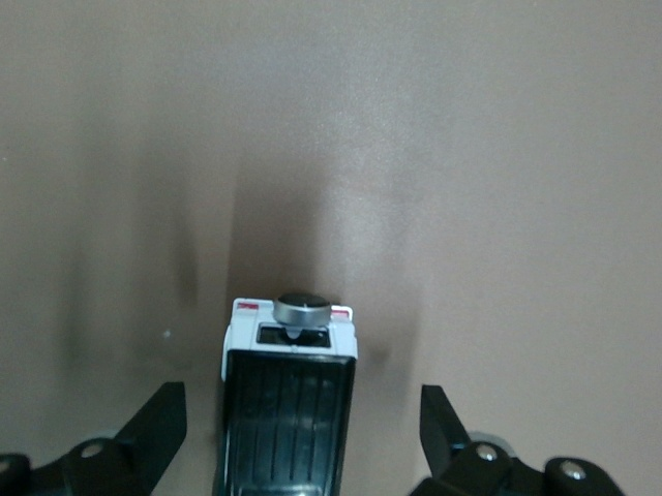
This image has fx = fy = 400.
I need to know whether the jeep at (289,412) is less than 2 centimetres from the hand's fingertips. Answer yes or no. No
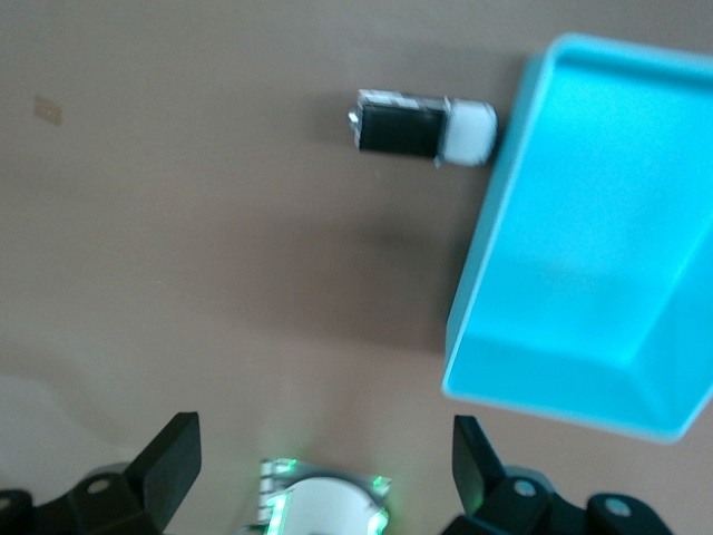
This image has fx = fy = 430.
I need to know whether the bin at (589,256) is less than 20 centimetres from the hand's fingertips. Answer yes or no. No
